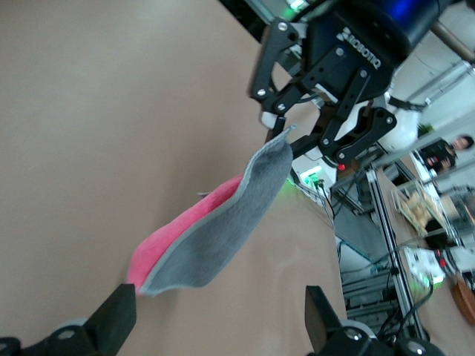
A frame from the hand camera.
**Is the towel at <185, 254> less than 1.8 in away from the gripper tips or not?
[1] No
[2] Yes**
1

